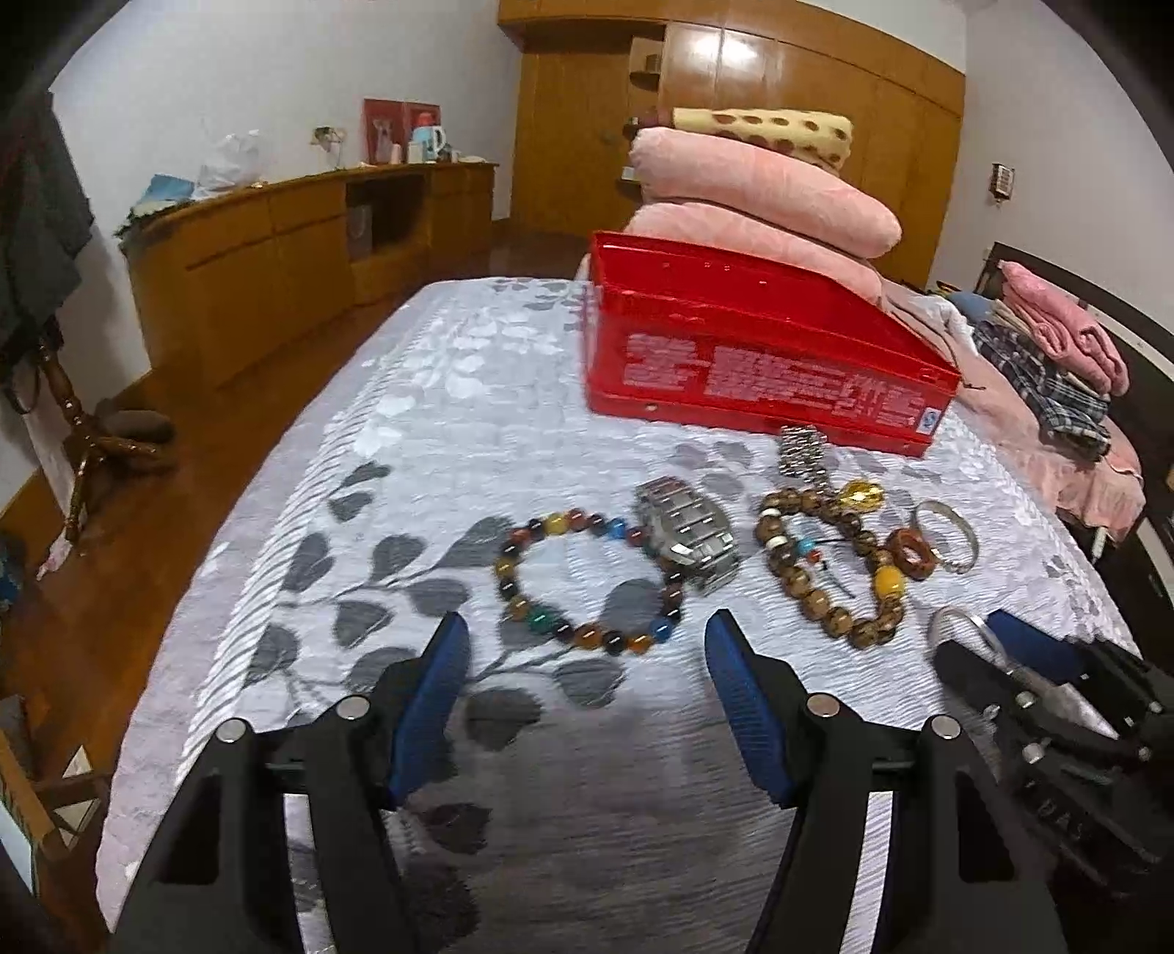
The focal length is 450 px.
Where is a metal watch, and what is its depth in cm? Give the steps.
Location: (686, 530)
Edges: (640, 486), (736, 573)
Span in the image = √((736 − 640)² + (573 − 486)²) = 130 px
Actual span ≈ 4.7 cm
Distance from the camera = focal length × actual span / span in the image = 450 × 4.7 / 130 = 16.3 cm
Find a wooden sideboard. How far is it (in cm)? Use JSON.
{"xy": [295, 243], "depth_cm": 113.5}
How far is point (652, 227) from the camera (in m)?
0.88
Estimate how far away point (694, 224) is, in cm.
84.5
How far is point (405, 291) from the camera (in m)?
1.78
